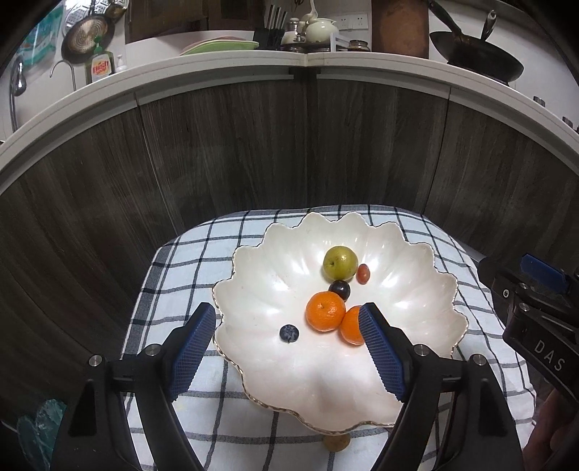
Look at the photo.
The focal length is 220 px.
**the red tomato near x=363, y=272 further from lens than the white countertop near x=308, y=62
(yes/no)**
no

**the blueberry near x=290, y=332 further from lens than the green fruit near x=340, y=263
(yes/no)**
no

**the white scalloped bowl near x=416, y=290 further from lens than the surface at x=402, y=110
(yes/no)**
no

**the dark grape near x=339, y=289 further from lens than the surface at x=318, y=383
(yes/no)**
yes

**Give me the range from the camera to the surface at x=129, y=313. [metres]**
roughly 0.437 metres

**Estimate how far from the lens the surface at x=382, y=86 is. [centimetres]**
roughly 37.0 centimetres

